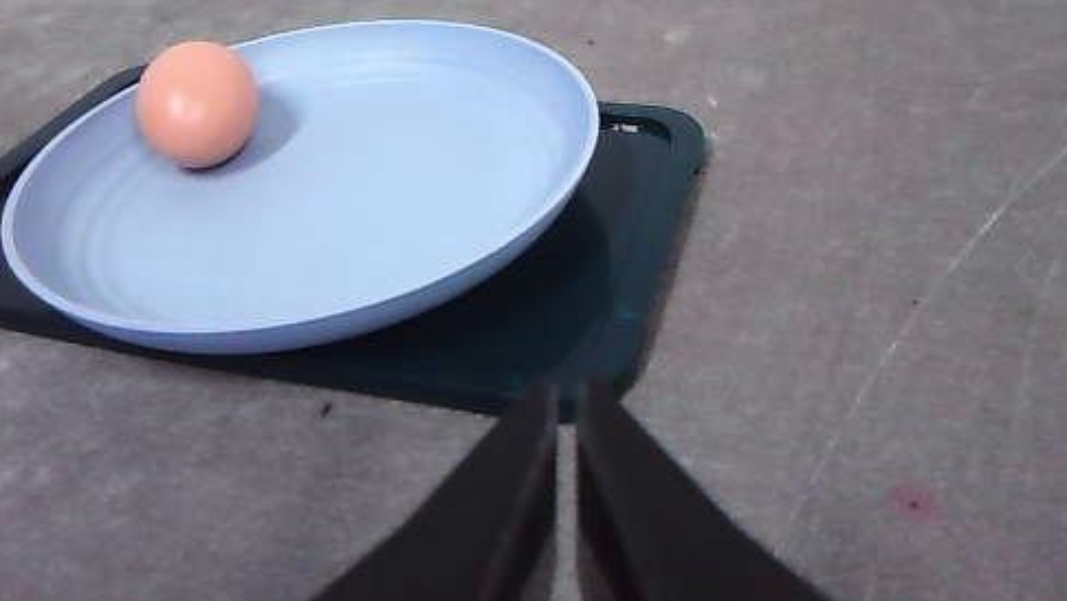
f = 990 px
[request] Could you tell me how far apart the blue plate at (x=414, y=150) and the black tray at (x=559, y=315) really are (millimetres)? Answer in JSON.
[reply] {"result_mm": 108}
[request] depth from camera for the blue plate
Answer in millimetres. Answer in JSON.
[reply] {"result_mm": 379}
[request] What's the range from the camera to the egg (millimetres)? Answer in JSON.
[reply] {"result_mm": 361}
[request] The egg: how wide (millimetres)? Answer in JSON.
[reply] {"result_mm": 43}
